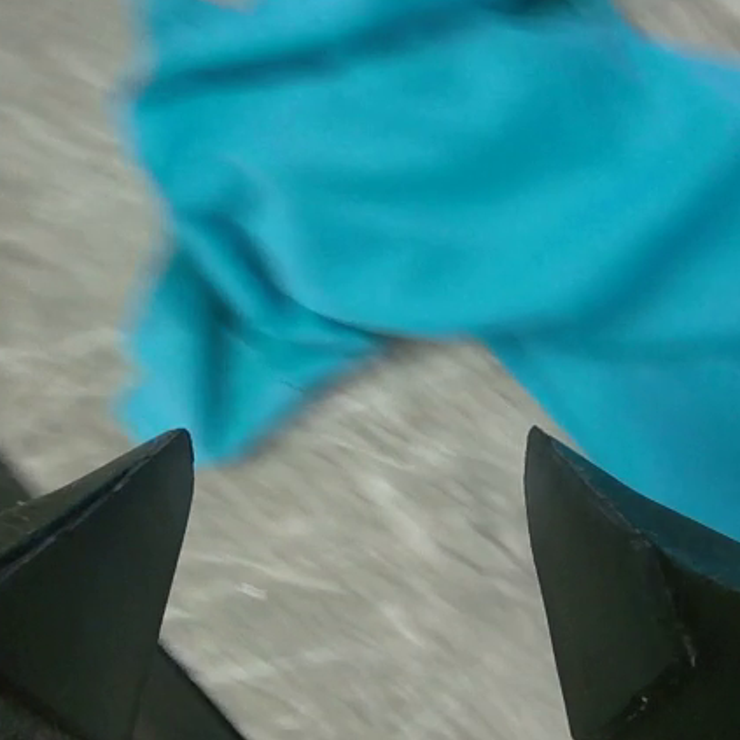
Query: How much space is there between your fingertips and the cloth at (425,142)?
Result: approx. 17.3 cm
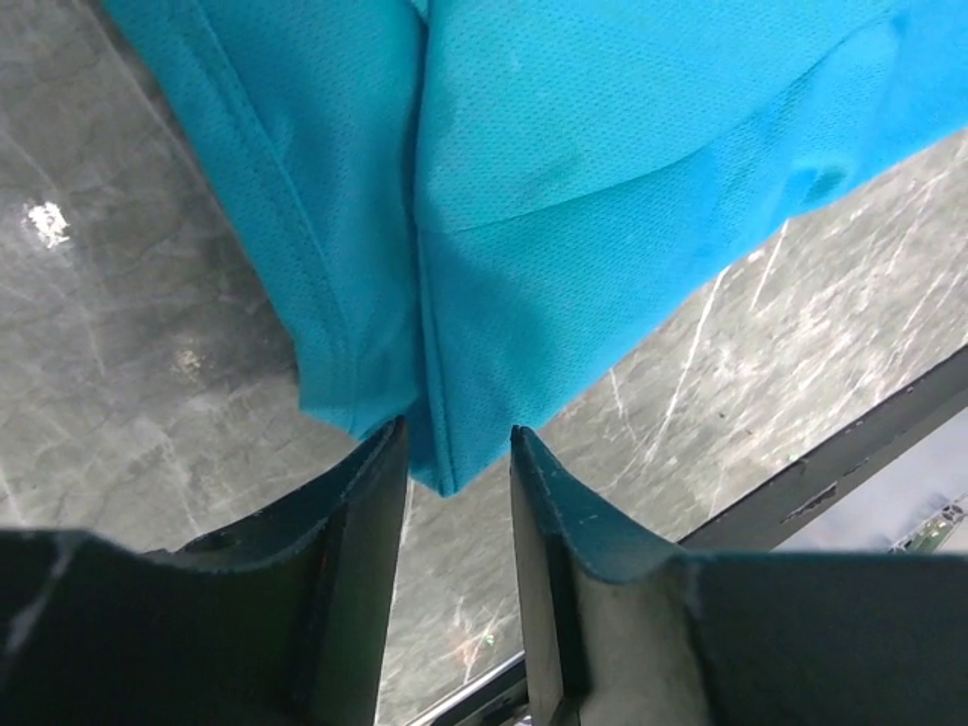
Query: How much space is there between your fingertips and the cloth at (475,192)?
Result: approx. 5.9 cm
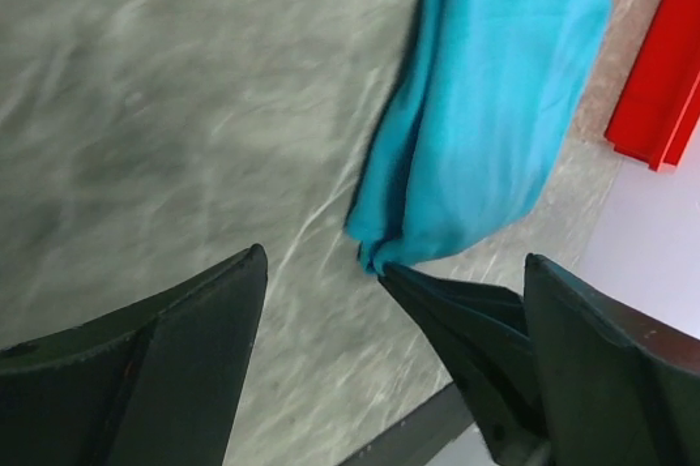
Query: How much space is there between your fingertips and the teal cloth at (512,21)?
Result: approx. 18.4 cm
